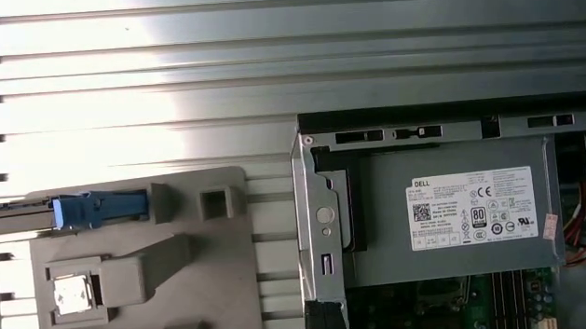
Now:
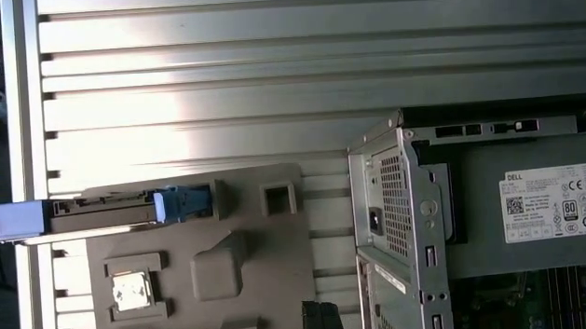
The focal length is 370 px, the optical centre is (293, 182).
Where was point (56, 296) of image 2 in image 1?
[0, 300]
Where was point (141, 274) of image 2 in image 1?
[82, 277]
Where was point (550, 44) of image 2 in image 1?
[498, 46]
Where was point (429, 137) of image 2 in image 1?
[329, 143]
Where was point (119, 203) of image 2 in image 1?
[25, 209]
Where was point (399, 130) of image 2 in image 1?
[299, 136]
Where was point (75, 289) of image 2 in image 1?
[21, 292]
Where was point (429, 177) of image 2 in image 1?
[327, 184]
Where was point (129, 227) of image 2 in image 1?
[36, 233]
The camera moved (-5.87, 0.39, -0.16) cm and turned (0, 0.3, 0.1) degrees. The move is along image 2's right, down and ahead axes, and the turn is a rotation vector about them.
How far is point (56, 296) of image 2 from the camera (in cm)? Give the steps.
Same point in image 1: (0, 300)
Lens distortion: small
Without the rotation = (0, 300) rotated by (0, -0.3, -0.1) degrees = (-3, 301)
Parallax in x = -3 - 56 = -59 px
Pixels from centre = -3 - 293 = -296 px
Depth = (focal length × move right - pixels from centre × move ahead) / parallax = (370 × (-5.87) - (-296) × (-0.16)) / (-59) = (-2171.9 - 47.36) / (-59) = -2219.26 / (-59) = 37.6 cm
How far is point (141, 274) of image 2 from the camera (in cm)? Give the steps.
Same point in image 1: (82, 277)
Lens distortion: small
Without the rotation = (82, 277) rotated by (0, -0.3, -0.1) degrees = (80, 278)
Parallax in x = 80 - 141 = -61 px
Pixels from centre = 80 - 293 = -213 px
Depth = (focal length × move right - pixels from centre × move ahead) / parallax = (370 × (-5.87) - (-213) × (-0.16)) / (-61) = (-2171.9 - 34.08) / (-61) = -2205.98 / (-61) = 36.2 cm
